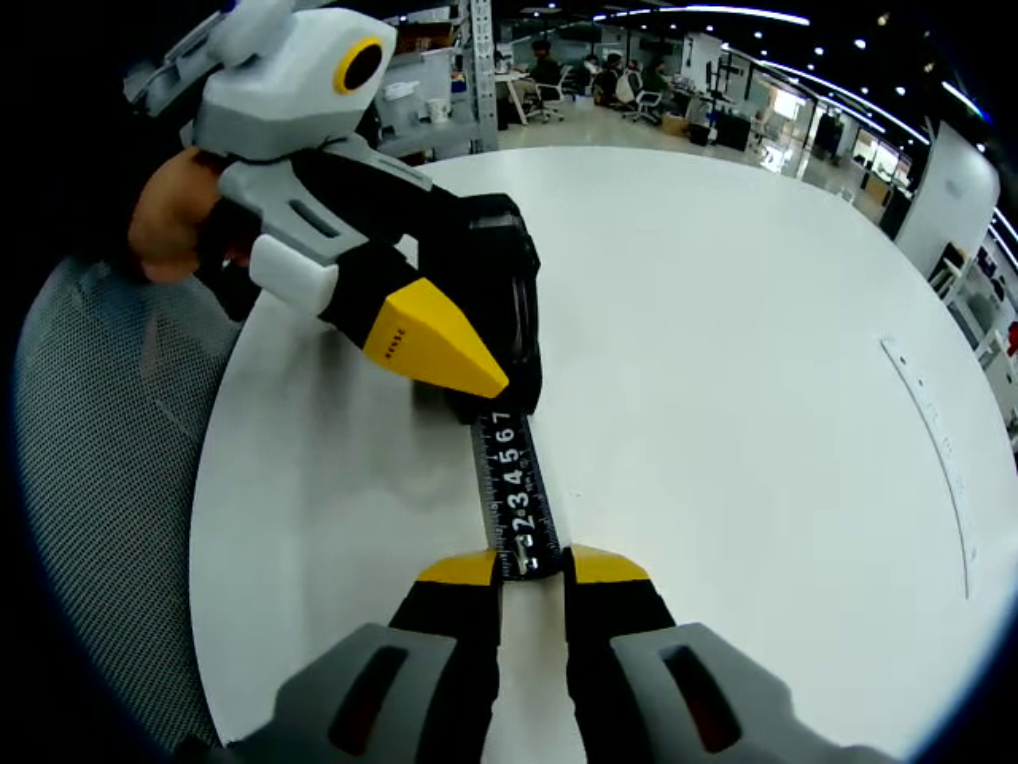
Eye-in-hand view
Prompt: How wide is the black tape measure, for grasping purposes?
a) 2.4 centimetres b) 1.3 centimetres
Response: a

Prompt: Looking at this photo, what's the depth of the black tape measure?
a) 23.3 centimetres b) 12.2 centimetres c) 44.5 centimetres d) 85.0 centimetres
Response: b

